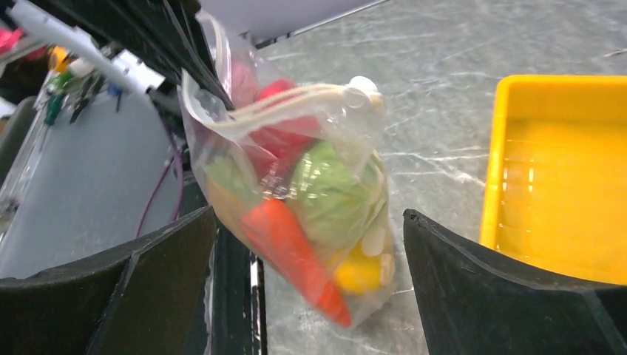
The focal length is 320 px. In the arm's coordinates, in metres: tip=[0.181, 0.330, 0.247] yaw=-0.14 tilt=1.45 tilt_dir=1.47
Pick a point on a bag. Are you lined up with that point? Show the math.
Bag: at (286, 162)
Where the gripper would land if lowered vertically: (360, 284)
Offset right in the image ≈ -0.020 m
Offset up in the image ≈ 0.047 m
Image right, in the arm's axes = (cos(yaw), sin(yaw)) = (cos(-0.14), sin(-0.14)) = (0.990, -0.140)
Image up, in the arm's axes = (-sin(yaw), cos(yaw)) = (0.140, 0.990)
Move = offset right × image right + offset up × image up = -0.020 × (0.990, -0.140) + 0.047 × (0.140, 0.990) = (-0.013, 0.049) m
Goal = tip + move = (0.181, 0.330) + (-0.013, 0.049) = (0.168, 0.379) m
Length of the move = √((-0.013)² + 0.049²) = 0.051 m
Lined up (within 0.02 m)? 0.051 ≥ 0.02, so no
